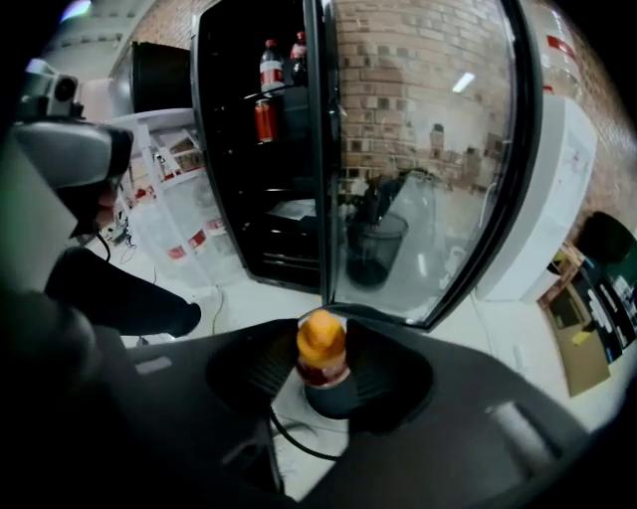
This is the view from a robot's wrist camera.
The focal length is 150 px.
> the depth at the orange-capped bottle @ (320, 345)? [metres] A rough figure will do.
Approximately 0.08 m
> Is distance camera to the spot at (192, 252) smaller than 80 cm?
Yes
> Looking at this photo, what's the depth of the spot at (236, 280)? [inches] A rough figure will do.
Approximately 26 in
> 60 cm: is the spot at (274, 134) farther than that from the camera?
No
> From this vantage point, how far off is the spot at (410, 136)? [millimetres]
Approximately 470 mm
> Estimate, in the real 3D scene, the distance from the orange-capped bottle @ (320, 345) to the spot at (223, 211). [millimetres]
Approximately 508 mm
